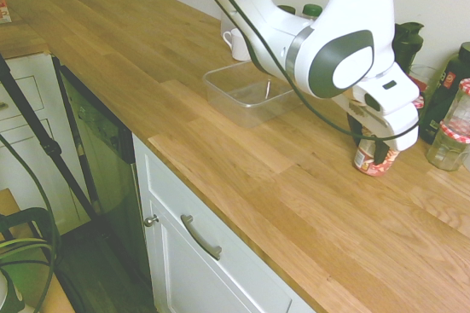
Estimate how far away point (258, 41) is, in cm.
48.4
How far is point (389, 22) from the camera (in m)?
0.44
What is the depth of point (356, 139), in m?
0.67
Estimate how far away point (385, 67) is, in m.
0.48
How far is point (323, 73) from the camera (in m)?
0.41
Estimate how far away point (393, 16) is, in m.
0.45
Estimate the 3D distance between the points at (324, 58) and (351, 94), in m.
0.14
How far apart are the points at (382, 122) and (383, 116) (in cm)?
3.5
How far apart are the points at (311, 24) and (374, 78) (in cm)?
13.1
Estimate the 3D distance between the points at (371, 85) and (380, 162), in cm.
19.7
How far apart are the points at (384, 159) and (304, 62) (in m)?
0.31
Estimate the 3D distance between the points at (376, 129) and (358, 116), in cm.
4.9
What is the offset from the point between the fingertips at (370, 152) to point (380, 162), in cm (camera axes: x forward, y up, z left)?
-2.9, -1.8, -0.7
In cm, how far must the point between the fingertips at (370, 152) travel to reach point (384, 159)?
3.5
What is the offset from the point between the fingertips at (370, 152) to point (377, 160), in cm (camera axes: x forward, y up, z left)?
-3.7, -1.4, 0.1
